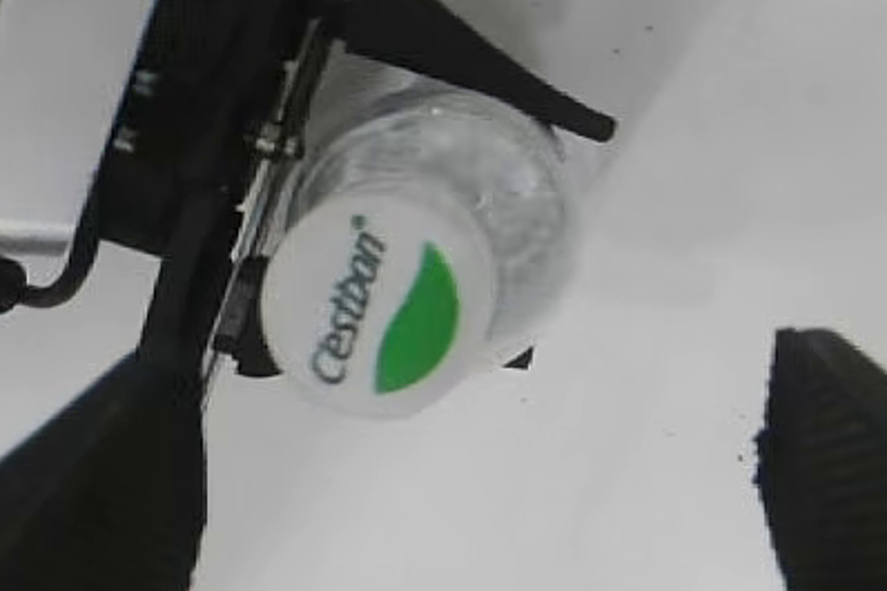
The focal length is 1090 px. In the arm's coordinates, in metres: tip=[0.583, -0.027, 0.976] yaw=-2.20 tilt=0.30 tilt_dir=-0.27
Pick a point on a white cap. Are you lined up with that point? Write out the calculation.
White cap: at (382, 284)
Where the gripper would land: (506, 344)
Gap right in the picture ≈ -0.016 m
Gap up in the picture ≈ 0.010 m
Picture right, in the arm's axes = (cos(yaw), sin(yaw)) = (cos(-2.20), sin(-2.20)) = (-0.589, -0.808)
Picture up, in the arm's axes = (-sin(yaw), cos(yaw)) = (0.808, -0.589)
Move = gap right · picture right + gap up · picture up = -0.016 · (-0.589, -0.808) + 0.010 · (0.808, -0.589) = (0.018, 0.007) m
Target = tip + move = (0.583, -0.027) + (0.018, 0.007) = (0.601, -0.020) m
Distance to move = √(0.018² + 0.007²) = 0.019 m
Lined up (within 0.02 m)? 0.019 < 0.02, so yes
